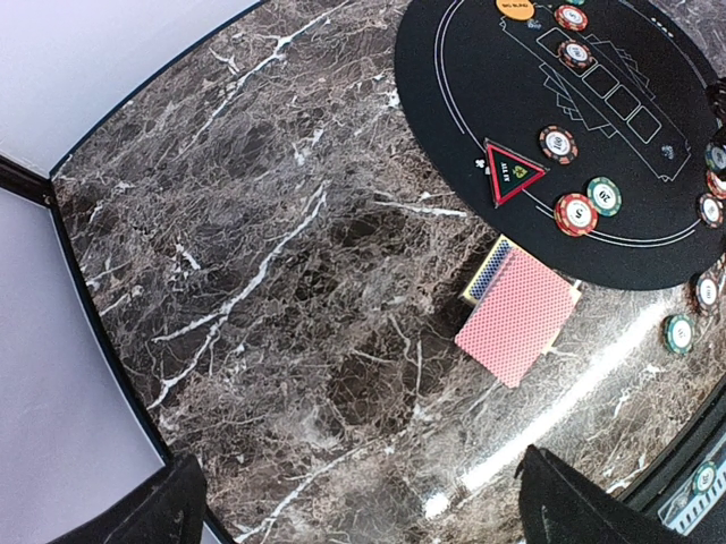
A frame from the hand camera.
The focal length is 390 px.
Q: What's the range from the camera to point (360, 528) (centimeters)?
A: Around 30.4 centimeters.
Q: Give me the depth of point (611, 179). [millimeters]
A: Roughly 330 millimeters.
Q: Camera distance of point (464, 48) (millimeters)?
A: About 373 millimeters from the camera.
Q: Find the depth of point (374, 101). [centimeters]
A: Looks like 37.3 centimeters.
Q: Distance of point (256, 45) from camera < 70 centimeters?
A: yes
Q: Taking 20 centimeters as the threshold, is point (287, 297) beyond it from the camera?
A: yes
